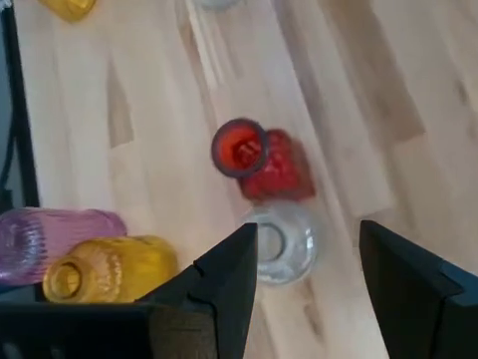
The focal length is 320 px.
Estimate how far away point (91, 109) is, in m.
0.364
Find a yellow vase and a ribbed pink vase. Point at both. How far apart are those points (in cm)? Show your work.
Yellow vase: at (112, 269), depth ≈ 24.5 cm
Ribbed pink vase: at (10, 248), depth ≈ 23.5 cm
Gap across the image ≈ 7.3 cm
Depth gap = 24.5 - 23.5 = 1.0 cm
Distance = sqrt(gap across the image^2 + depth gap^2) = sqrt(7.3^2 + 1.0^2) = 7.4 cm
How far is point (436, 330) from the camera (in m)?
0.062
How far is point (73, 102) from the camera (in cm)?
37.2
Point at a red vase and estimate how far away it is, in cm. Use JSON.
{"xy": [258, 155], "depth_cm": 19.9}
